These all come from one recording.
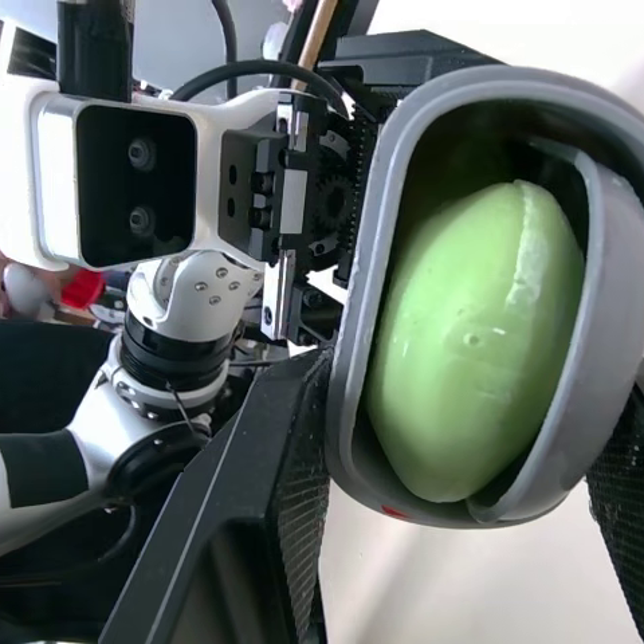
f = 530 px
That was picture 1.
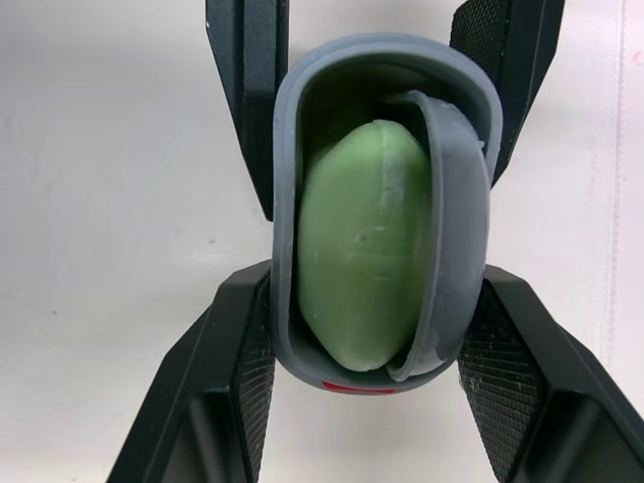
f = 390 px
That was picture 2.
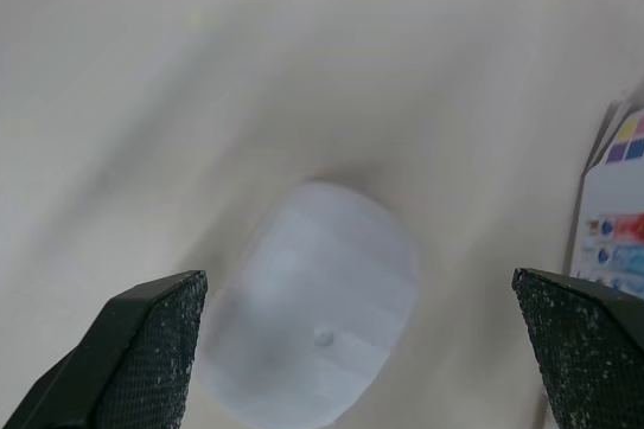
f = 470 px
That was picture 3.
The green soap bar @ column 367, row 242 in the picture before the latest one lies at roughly 63 millimetres from the camera.
